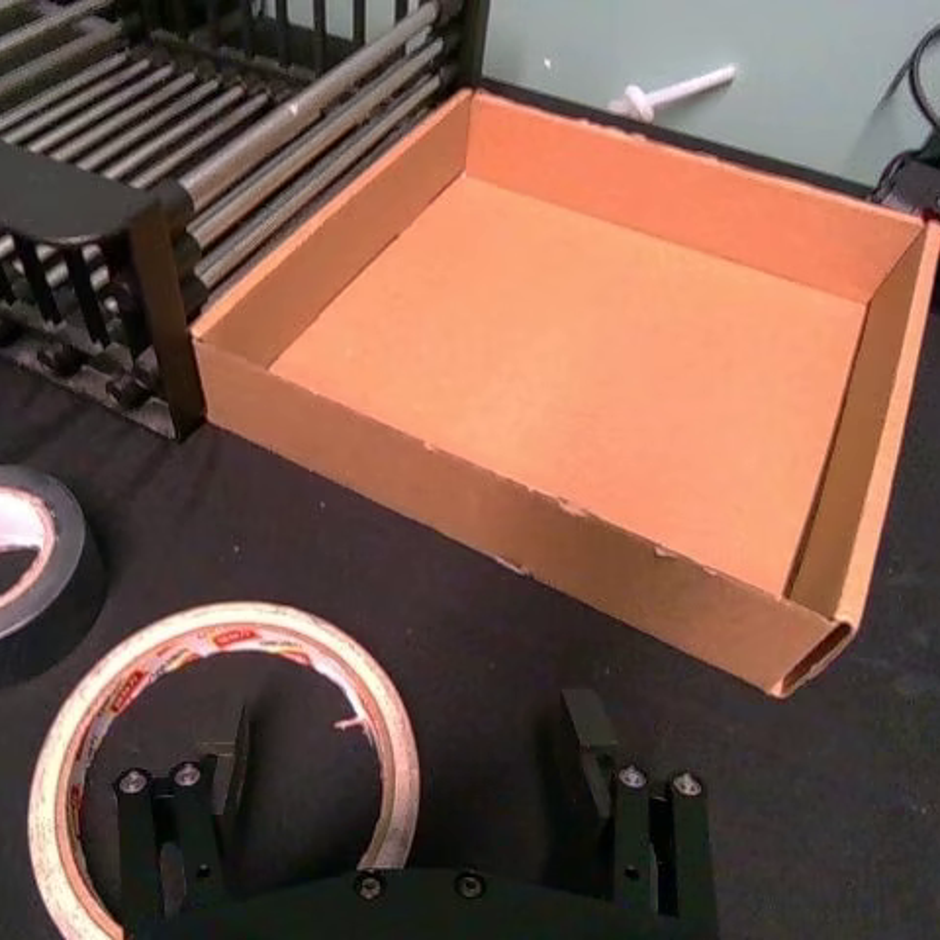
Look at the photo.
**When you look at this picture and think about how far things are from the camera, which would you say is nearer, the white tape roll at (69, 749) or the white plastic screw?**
white tape roll

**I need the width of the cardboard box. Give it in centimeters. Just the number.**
20.2

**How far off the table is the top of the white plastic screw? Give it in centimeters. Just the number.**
2.9

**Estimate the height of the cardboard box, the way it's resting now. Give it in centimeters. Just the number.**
4.1

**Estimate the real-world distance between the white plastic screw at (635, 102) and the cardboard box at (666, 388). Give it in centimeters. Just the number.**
21.7

